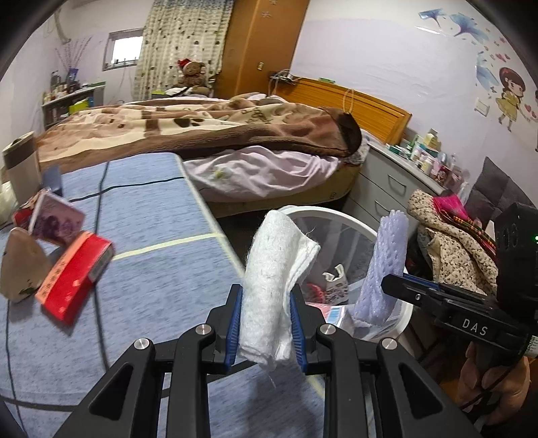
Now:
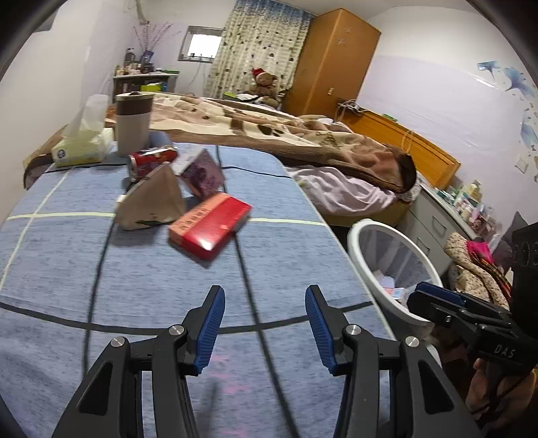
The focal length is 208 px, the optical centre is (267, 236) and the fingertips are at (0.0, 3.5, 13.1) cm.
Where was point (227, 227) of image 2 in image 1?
[79, 282]
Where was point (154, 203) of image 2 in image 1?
[25, 268]
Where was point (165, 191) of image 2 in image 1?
[27, 254]
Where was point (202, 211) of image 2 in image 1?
[60, 267]
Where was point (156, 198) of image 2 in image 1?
[24, 263]
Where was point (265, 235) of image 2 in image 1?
[127, 277]
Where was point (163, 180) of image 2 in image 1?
[21, 244]
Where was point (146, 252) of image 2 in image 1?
[28, 326]
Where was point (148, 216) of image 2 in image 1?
[26, 283]
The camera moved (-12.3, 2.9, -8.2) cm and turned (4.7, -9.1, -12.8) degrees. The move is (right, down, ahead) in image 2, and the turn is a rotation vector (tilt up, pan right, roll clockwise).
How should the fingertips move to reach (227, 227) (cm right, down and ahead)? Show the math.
Match in image 1: (79, 282)
Lens distortion: too large to triangulate
Depth by eye ≈ 24.6 cm
Right of the camera = (x - centre x) × depth / focal length = (227 - 267) × 24.6 / 208 = -4.7 cm
Down from the camera = (y - centre y) × depth / focal length = (227 - 236) × 24.6 / 208 = -1.1 cm
Offset = (right, down, depth) - fingertips = (-4.7, -1.1, 24.6) - (0.0, 3.5, 13.1) = (-4.7, -4.6, 11.5) cm
Would closing now pinch that exact spot? no
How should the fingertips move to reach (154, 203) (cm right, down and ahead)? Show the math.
Match in image 1: (25, 268)
Lens distortion: too large to triangulate
Depth by eye ≈ 22.3 cm
Right of the camera ≈ -13.7 cm
Down from the camera ≈ -4.0 cm
Offset = (right, down, depth) - fingertips = (-13.7, -4.0, 22.3) - (0.0, 3.5, 13.1) = (-13.7, -7.5, 9.2) cm
Would closing now pinch that exact spot? no
